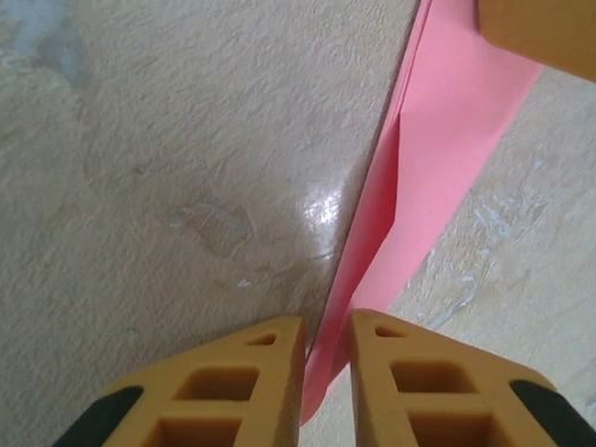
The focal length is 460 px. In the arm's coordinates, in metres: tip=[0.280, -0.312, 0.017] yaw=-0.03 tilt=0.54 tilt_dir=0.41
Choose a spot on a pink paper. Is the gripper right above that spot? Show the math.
Pink paper: at (460, 91)
Spot straight below the gripper: (318, 326)
Gap right in the picture ≈ 0.034 m
Gap up in the picture ≈ 0.048 m
Picture right, in the arm's axes = (cos(yaw), sin(yaw)) = (cos(-0.03), sin(-0.03)) = (1.000, -0.030)
Picture up, in the arm's axes = (-sin(yaw), cos(yaw)) = (0.030, 1.000)
Move = gap right * picture right + gap up * picture up = 0.034 * (1.000, -0.030) + 0.048 * (0.030, 1.000) = (0.035, 0.047) m
New position = tip + move = (0.280, -0.312) + (0.035, 0.047) = (0.315, -0.265) m
Length of the move = sqrt(0.035^2 + 0.047^2) = 0.059 m
Lined up (within 0.02 m)? 0.059 >= 0.02, so no
